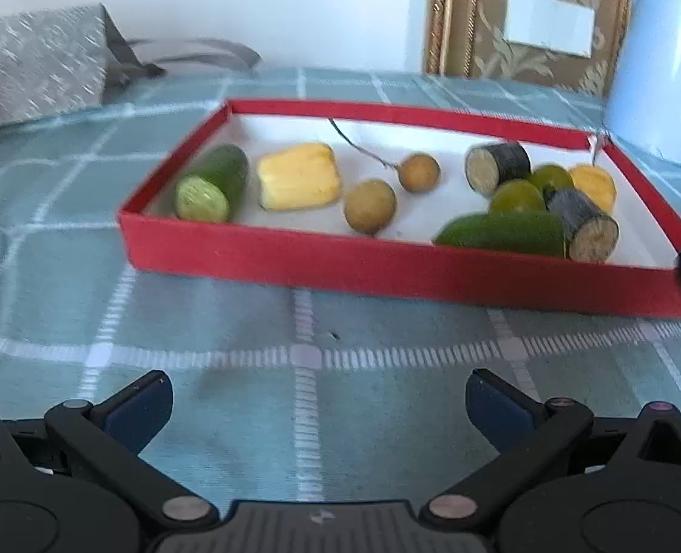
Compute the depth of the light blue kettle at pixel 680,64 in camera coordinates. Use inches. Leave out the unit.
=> 14.4
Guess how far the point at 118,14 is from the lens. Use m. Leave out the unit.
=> 0.601
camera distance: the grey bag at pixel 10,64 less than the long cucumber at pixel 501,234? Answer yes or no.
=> No.
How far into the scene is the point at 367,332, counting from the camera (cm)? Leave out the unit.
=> 19.6
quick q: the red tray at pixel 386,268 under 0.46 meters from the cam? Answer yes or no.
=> Yes.
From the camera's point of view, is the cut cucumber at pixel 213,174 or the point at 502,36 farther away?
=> point at 502,36
